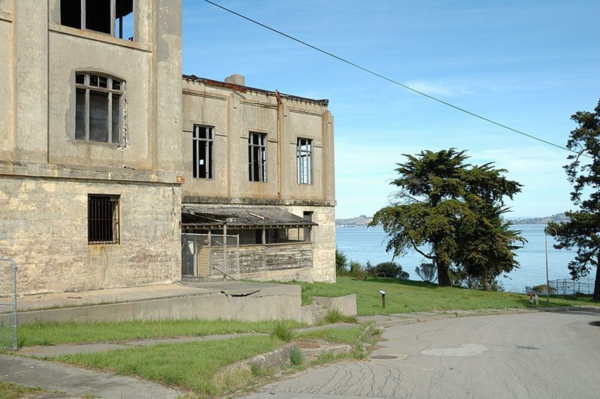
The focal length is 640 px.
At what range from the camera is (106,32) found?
76.6 ft

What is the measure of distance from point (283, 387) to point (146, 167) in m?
12.3

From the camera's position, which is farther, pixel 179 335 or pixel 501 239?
pixel 501 239

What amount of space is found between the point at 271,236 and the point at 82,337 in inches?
734

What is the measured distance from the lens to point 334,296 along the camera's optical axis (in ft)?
77.3

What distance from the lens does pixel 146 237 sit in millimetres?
20312

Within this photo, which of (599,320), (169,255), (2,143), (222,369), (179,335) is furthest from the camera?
(599,320)

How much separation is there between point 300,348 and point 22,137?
32.9ft

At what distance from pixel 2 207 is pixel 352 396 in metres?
12.0

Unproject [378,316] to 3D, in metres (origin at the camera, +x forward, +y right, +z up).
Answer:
(24.09, 2.96, -4.43)

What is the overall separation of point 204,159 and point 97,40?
10.2 metres

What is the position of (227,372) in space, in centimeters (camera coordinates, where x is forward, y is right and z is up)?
(989, -112, -269)

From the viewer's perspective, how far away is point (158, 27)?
21156 millimetres

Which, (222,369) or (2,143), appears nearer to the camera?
(222,369)

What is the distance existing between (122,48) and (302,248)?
13.8 metres

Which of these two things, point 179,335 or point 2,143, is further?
point 2,143

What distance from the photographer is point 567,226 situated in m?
48.2

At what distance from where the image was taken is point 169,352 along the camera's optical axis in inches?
433

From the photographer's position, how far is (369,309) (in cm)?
2536

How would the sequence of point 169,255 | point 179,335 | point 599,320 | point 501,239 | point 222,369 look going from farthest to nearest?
point 501,239 > point 599,320 > point 169,255 > point 179,335 > point 222,369

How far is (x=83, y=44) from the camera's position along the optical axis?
19312 mm

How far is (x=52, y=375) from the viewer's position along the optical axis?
9406 mm

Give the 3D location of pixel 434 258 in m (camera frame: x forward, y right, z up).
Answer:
(45.69, 9.65, -4.20)
